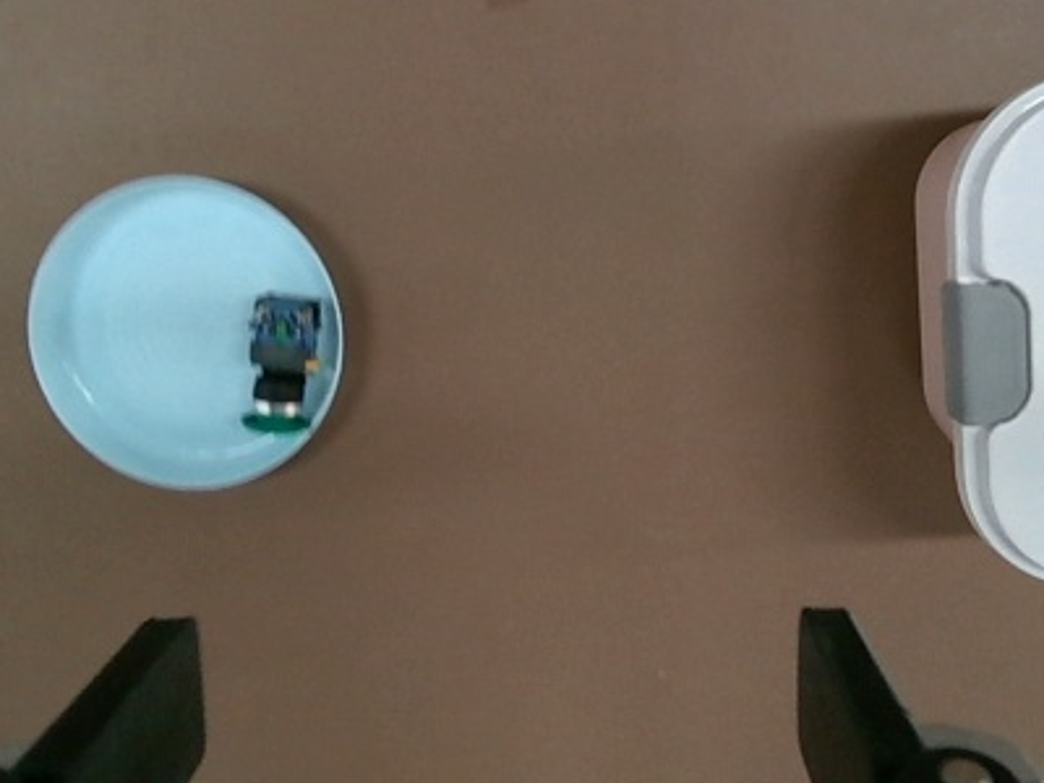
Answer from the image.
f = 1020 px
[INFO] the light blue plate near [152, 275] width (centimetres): 18.3
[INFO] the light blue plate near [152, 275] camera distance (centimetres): 60.2
